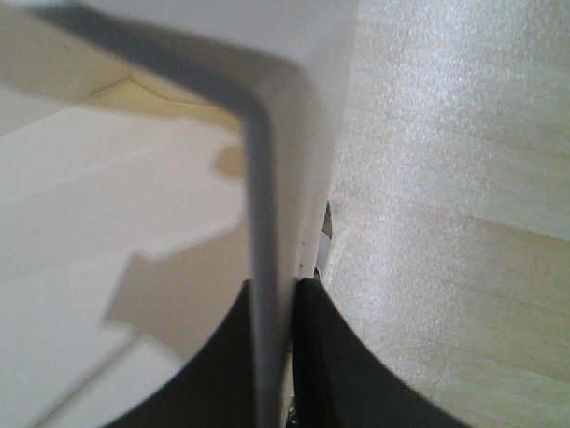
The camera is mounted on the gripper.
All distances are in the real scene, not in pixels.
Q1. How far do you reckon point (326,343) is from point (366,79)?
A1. I'd say 67.9 centimetres.

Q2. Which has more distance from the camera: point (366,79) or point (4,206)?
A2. Point (366,79), by depth.

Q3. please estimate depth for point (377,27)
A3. Maybe 68.8 centimetres.

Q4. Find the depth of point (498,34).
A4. It's 66.1 centimetres away.

